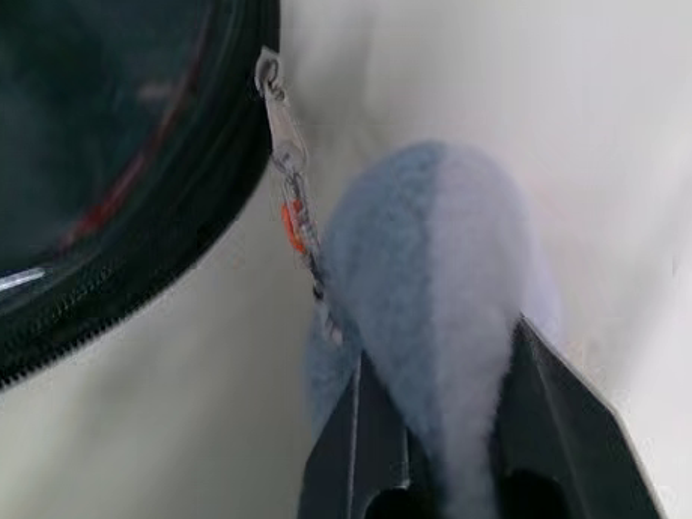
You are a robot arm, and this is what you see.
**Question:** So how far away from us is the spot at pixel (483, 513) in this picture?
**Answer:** 6.1 cm

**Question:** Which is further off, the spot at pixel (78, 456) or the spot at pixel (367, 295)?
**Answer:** the spot at pixel (78, 456)

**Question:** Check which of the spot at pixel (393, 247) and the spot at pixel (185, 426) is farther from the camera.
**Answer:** the spot at pixel (185, 426)

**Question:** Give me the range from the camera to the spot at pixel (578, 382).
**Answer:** 6.3 cm

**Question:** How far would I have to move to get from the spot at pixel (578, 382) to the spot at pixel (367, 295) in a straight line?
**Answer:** 2.6 cm

